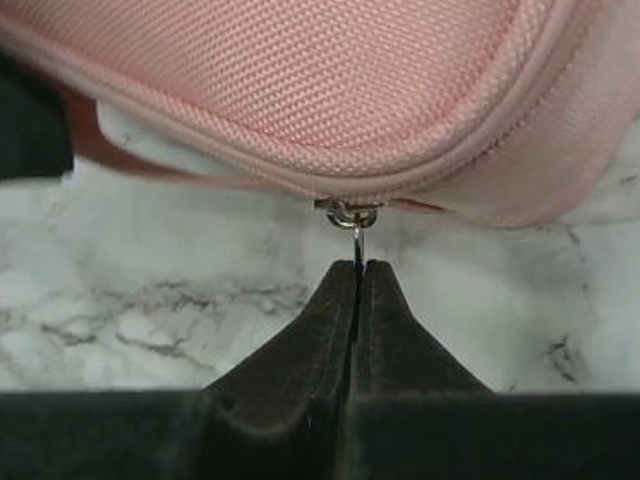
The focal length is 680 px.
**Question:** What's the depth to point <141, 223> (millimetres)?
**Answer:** 269 mm

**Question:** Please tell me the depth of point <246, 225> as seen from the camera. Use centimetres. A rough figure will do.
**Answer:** 24 cm

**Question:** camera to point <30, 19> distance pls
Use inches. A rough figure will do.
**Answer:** 6 in

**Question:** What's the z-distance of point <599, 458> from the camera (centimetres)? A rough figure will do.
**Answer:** 3 cm

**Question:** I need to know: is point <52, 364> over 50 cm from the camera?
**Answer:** no

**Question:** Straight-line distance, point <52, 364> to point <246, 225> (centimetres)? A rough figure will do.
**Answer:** 11 cm

